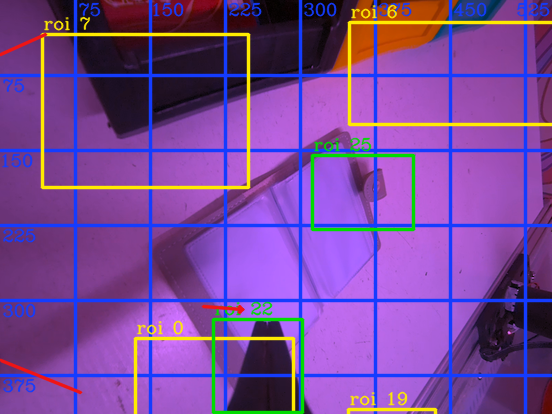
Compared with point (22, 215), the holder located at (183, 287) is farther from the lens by 35mm.
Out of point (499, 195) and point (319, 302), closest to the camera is point (319, 302).
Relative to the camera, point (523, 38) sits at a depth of 404mm.
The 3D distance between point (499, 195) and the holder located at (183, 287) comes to 471mm.
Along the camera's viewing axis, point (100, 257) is 106mm out.
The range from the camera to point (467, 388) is 331mm.
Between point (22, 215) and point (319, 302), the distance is 168mm.
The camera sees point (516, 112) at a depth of 398mm.
